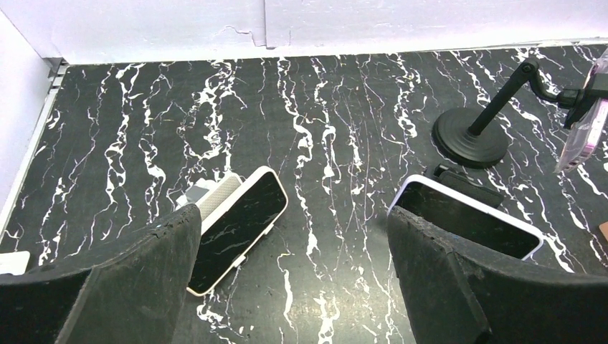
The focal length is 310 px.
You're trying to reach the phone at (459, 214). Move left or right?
right
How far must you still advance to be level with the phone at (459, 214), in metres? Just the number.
0.102
